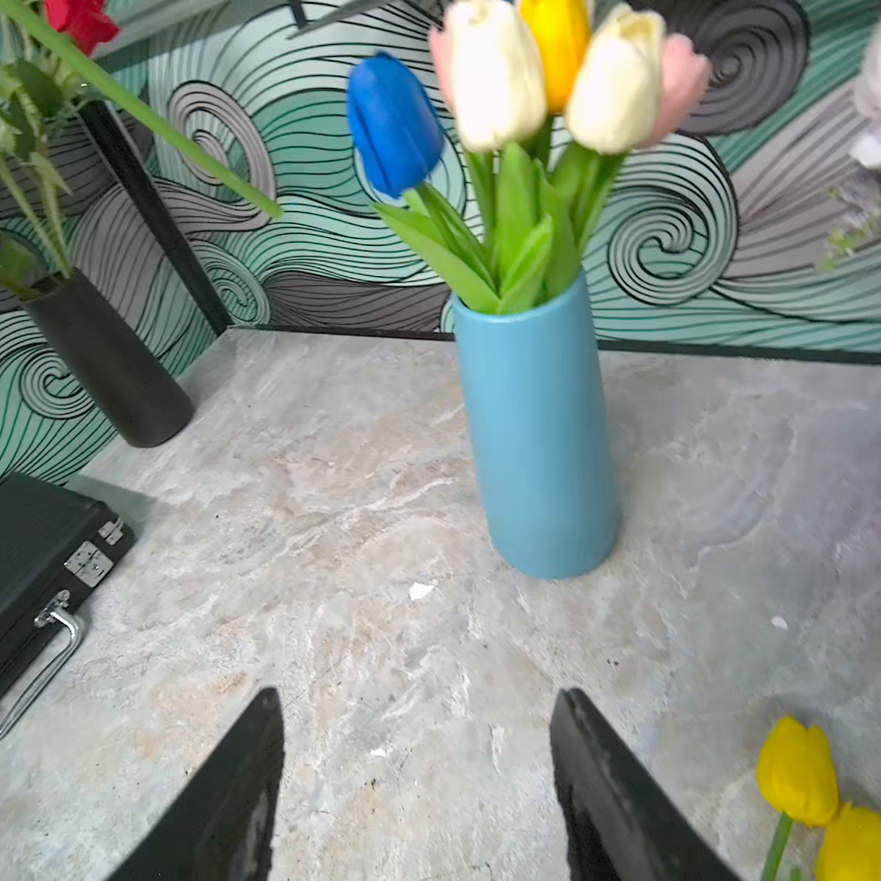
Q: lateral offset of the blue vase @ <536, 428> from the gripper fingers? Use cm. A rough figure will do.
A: 7 centimetres to the right
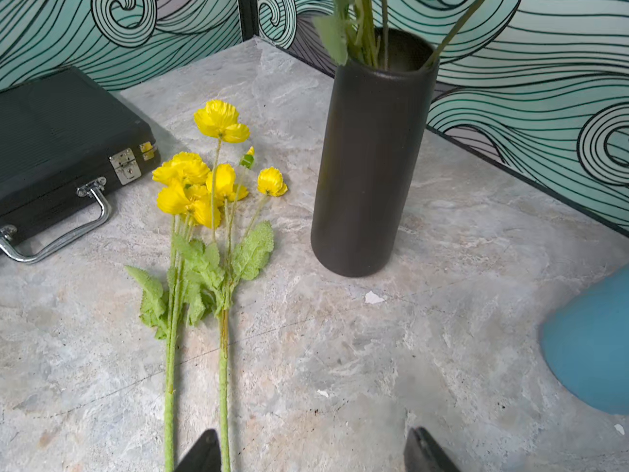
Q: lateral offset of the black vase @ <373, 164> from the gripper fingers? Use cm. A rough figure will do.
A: 5 centimetres to the right
